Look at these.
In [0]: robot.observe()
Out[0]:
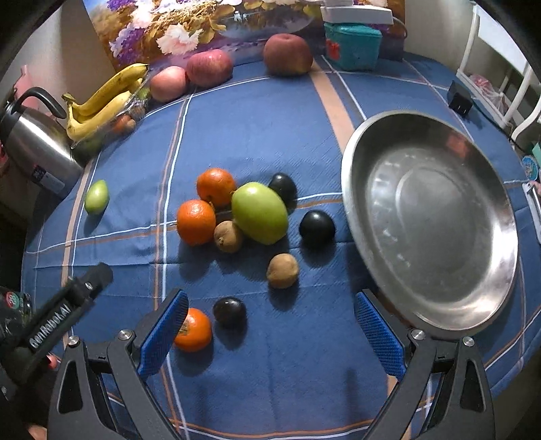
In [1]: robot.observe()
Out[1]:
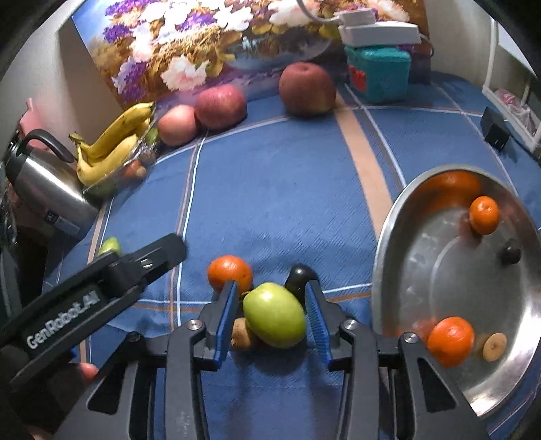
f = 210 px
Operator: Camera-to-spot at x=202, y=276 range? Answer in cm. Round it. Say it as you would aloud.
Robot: Nineteen centimetres
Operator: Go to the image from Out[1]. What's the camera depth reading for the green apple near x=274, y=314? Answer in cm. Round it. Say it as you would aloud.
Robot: Thirteen centimetres
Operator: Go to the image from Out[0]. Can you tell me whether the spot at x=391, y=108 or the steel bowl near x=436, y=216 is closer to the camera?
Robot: The steel bowl near x=436, y=216
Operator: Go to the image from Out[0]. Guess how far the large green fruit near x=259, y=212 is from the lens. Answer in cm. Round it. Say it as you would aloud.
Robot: Fifteen centimetres
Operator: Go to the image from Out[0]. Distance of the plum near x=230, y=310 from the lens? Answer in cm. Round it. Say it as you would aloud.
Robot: Fifteen centimetres
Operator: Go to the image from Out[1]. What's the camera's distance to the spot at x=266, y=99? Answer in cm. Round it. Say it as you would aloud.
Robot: Thirty centimetres
